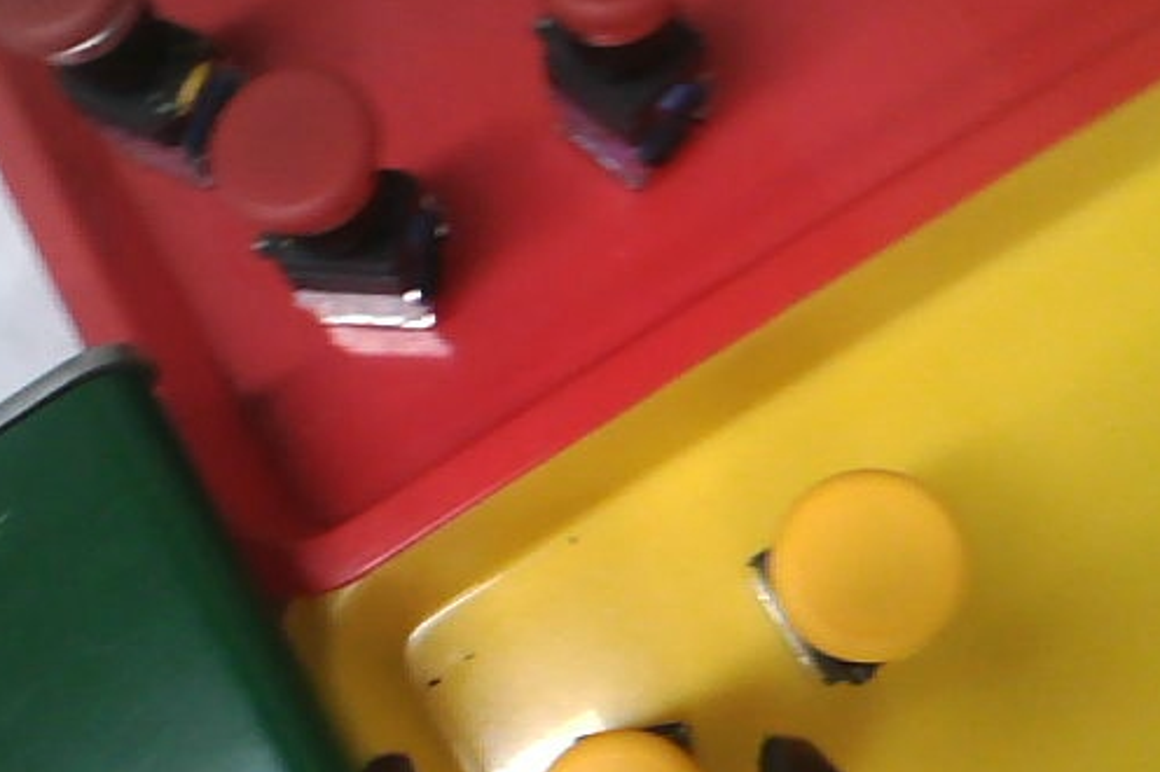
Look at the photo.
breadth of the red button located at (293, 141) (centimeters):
3.6
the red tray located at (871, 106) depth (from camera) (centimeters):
32.1
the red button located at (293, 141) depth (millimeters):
249
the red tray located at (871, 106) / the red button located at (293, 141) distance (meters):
0.163
